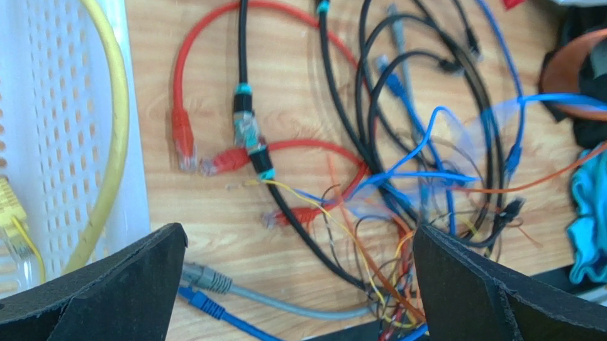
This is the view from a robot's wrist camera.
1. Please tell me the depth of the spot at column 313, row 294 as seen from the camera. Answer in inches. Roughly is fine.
12
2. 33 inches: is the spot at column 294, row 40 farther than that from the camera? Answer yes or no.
no
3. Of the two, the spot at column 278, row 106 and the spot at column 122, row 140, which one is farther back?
spot at column 278, row 106
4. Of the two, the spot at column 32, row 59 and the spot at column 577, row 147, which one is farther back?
spot at column 577, row 147
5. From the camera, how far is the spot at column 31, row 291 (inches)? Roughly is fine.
3
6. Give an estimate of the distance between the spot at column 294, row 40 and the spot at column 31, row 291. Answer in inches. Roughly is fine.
12
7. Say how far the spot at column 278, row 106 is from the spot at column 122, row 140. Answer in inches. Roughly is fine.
7
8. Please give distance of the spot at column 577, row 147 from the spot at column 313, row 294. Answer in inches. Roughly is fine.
20
